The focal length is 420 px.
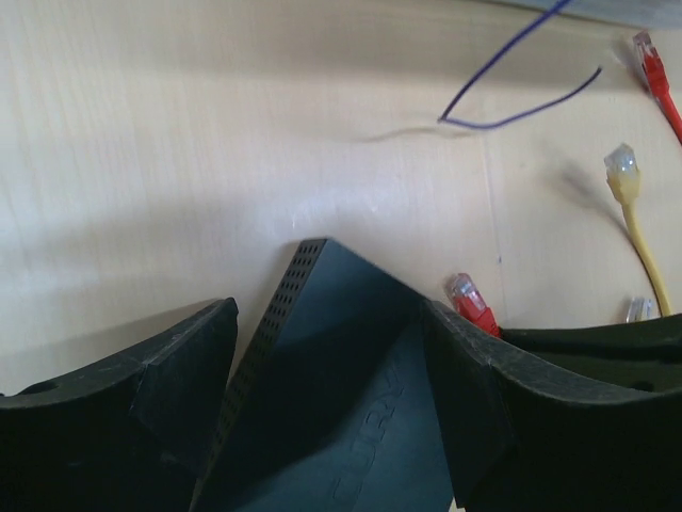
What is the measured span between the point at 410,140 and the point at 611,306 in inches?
6.65

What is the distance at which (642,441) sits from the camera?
4.5cm

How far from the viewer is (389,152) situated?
182 millimetres

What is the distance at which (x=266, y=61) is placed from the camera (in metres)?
0.159

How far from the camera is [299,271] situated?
0.488 ft

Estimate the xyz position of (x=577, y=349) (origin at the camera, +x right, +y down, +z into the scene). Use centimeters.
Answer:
(9.4, 3.5, 16.6)

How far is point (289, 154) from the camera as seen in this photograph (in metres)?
0.163

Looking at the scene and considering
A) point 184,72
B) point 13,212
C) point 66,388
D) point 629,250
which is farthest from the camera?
point 629,250

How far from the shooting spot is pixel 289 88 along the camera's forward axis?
0.162m

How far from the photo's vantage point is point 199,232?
148 mm

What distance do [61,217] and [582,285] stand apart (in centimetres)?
25.4

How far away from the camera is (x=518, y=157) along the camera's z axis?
0.217m

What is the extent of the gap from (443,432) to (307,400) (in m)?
0.044

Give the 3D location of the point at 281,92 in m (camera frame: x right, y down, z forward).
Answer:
(-0.024, -0.066, 0.161)

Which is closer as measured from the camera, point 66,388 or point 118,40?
point 66,388

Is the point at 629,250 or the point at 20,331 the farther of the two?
the point at 629,250

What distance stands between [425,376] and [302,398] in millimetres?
48

